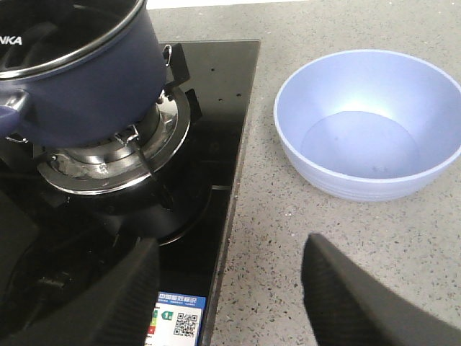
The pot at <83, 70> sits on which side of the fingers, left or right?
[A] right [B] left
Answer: [B]
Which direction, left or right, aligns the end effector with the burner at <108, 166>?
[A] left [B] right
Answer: [A]
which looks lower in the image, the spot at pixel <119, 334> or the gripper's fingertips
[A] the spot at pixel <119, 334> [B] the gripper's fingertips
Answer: [A]
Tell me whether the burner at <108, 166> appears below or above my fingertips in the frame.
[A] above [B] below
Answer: [A]
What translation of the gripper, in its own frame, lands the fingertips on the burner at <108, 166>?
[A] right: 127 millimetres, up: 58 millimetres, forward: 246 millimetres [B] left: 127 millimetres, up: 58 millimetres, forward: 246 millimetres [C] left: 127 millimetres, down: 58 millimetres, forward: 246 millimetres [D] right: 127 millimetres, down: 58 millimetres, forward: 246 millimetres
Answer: [C]
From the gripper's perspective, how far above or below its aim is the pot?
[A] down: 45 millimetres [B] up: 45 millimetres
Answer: [B]
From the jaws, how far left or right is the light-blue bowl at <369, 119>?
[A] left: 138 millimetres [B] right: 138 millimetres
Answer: [B]
